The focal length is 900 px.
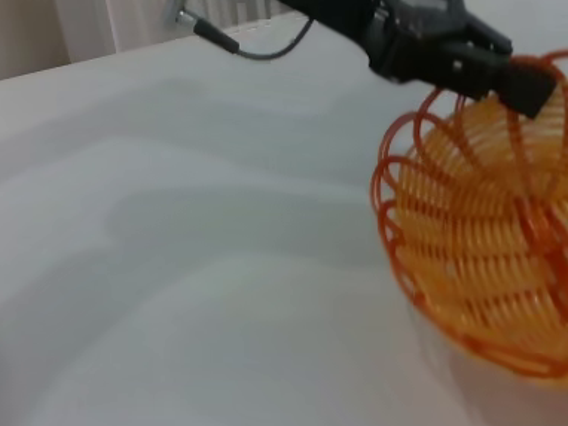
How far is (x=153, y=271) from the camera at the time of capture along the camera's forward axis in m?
0.471

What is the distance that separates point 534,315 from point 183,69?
42.6cm

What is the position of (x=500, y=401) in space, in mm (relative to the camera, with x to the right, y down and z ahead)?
(85, 75, 362)

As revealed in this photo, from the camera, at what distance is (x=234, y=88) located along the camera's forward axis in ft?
2.204

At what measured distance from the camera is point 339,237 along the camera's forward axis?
1.571 ft

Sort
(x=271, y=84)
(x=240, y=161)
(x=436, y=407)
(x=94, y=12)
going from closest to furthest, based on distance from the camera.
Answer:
(x=436, y=407) < (x=240, y=161) < (x=271, y=84) < (x=94, y=12)

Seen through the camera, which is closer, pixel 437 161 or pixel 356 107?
pixel 437 161

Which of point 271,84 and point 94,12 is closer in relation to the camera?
point 271,84

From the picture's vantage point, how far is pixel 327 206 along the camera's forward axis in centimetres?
51.0

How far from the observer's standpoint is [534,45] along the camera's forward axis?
2.207ft

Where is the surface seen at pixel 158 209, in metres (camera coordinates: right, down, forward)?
(-0.074, -0.002, 0.529)

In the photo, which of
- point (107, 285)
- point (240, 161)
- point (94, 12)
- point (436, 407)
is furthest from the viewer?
point (94, 12)

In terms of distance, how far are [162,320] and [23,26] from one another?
1665 millimetres

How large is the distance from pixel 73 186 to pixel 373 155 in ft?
0.623

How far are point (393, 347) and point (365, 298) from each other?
0.039m

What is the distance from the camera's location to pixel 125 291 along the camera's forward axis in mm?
459

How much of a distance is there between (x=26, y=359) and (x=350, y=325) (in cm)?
15.3

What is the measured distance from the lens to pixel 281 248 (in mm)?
477

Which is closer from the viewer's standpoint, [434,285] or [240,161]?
[434,285]

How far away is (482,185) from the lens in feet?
1.350

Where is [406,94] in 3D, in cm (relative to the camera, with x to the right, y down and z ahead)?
(8.4, -8.1, 62.6)

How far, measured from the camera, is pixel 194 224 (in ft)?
1.669

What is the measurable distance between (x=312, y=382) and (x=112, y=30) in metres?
1.504
